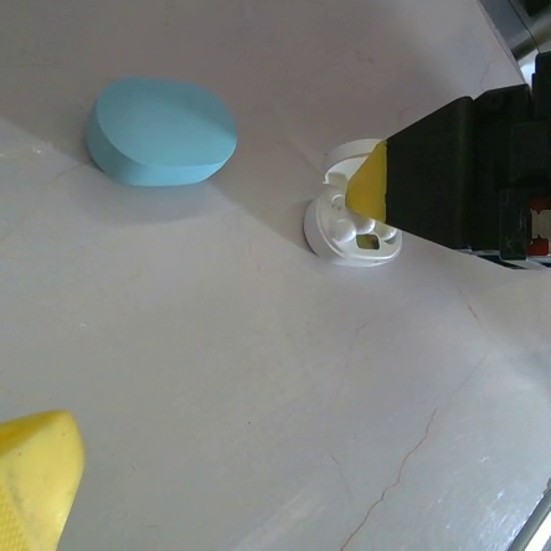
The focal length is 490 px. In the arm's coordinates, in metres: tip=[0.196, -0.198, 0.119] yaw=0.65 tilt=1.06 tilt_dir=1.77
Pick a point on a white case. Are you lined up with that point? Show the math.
White case: pixel (346, 227)
Going straight down, the gripper lands at: (138, 460)
Error right in the picture ≈ 0.080 m
Error up in the picture ≈ 0.109 m
Picture right, in the arm's axes = (cos(yaw), sin(yaw)) = (cos(0.65), sin(0.65)) = (0.796, 0.605)
Picture up, in the arm's axes = (-sin(yaw), cos(yaw)) = (-0.605, 0.796)
Move = error right × picture right + error up × picture up = 0.080 × (0.796, 0.605) + 0.109 × (-0.605, 0.796) = (-0.002, 0.135) m
Target = tip + move = (0.196, -0.198) + (-0.002, 0.135) = (0.194, -0.063) m
Length of the move = √((-0.002)² + 0.135²) = 0.135 m
Lined up (within 0.02 m)? 0.135 ≥ 0.02, so no
